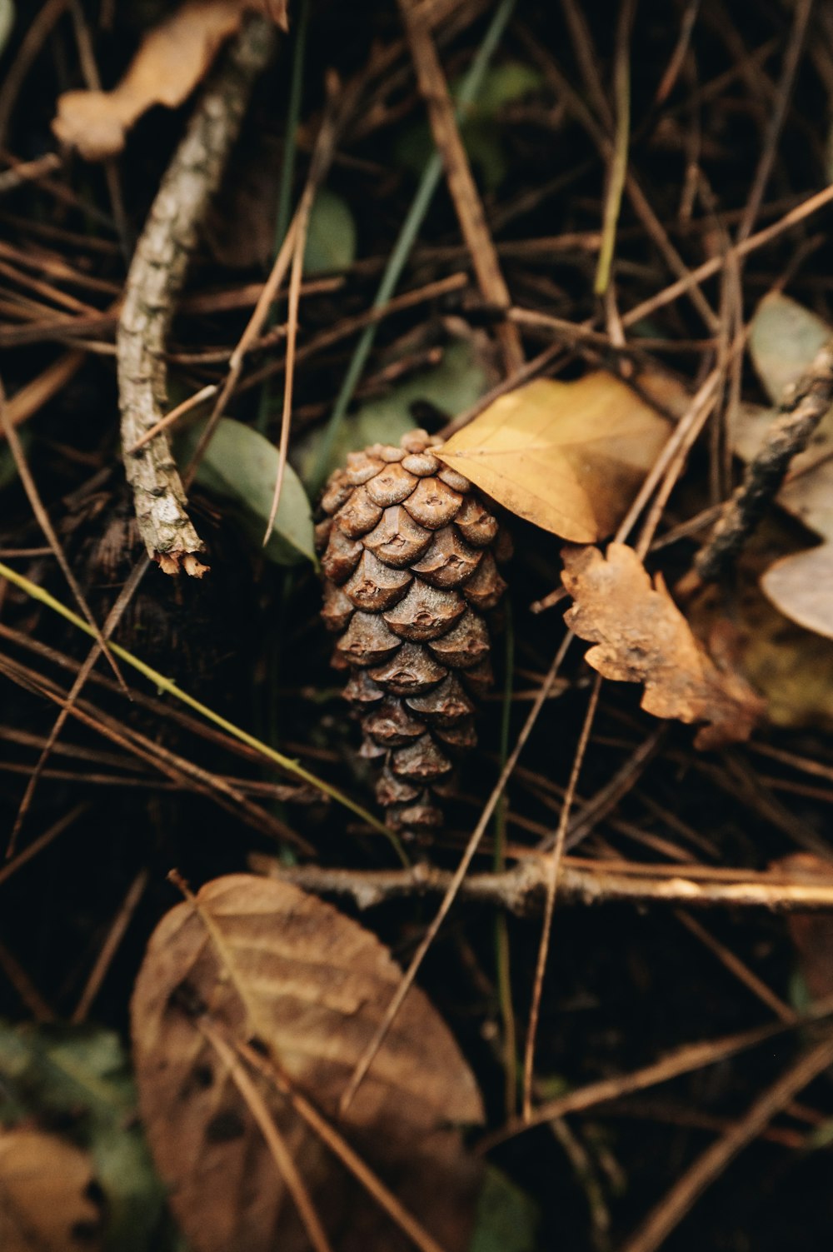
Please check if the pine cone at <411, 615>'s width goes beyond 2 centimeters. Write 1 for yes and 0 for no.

1

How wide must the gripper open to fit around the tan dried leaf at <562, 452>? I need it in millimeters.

31 millimeters

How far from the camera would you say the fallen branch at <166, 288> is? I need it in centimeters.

19.2 centimeters

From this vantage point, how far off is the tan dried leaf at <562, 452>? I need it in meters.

0.187 meters

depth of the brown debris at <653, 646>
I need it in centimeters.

18.3 centimeters

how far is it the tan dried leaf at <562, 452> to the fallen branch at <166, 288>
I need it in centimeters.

8.2 centimeters

